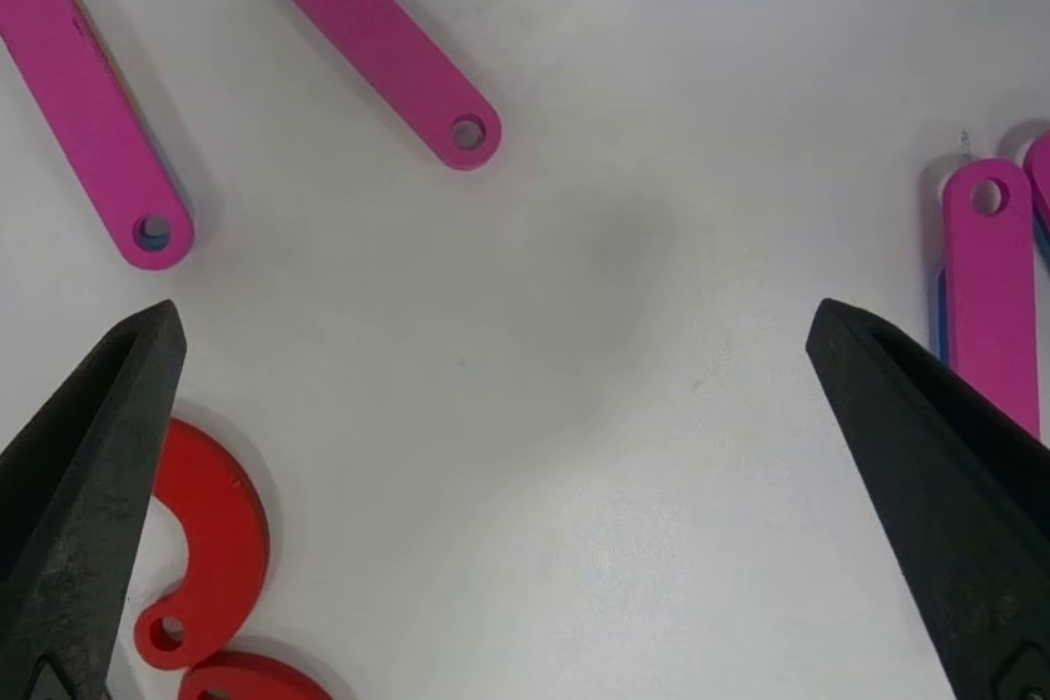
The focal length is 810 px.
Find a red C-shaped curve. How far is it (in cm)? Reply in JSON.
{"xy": [206, 494], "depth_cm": 21.2}
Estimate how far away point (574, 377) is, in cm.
21.4
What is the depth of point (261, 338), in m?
0.216
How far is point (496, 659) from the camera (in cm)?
22.1
